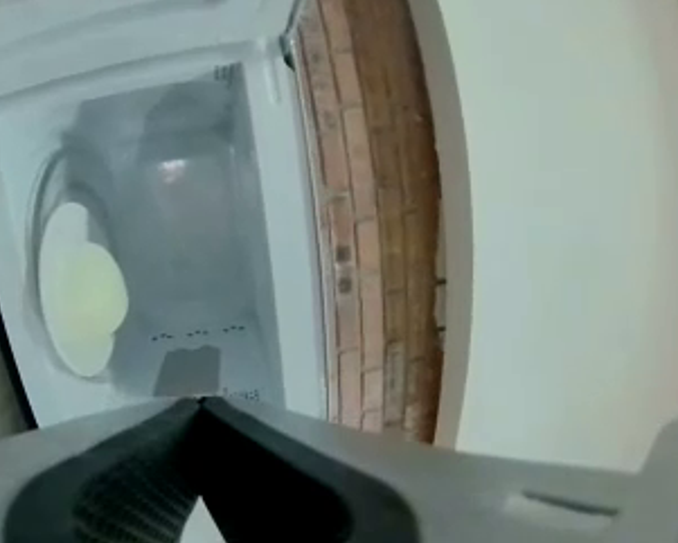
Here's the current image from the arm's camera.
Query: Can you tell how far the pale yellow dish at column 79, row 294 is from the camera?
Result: Around 23.3 centimeters
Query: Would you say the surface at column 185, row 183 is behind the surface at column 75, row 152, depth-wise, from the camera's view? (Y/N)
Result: Y
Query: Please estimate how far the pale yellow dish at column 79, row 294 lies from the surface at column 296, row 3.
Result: Around 27.5 centimeters
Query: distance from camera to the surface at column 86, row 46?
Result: Around 12.3 centimeters
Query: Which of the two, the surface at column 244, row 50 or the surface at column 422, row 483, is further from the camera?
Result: The surface at column 244, row 50
